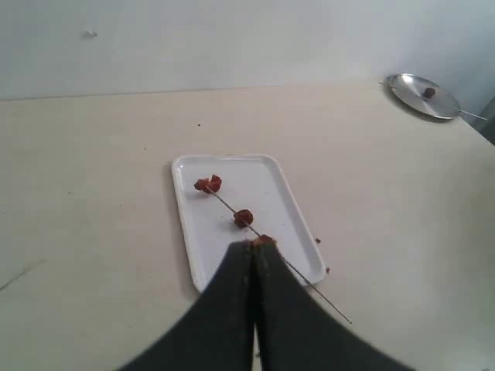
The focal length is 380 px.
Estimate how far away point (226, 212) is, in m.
0.593
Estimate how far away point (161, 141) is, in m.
0.674
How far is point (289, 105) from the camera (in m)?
0.858
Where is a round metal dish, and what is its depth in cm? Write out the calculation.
Location: (418, 96)
Edges: (390, 75), (457, 116)
Apparent size = √((457 − 390)² + (116 − 75)²) = 79 px
Actual size ≈ 20.5 cm
Distance = focal length × actual size ÷ apparent size = 380 × 20.5 ÷ 79 = 98.6 cm
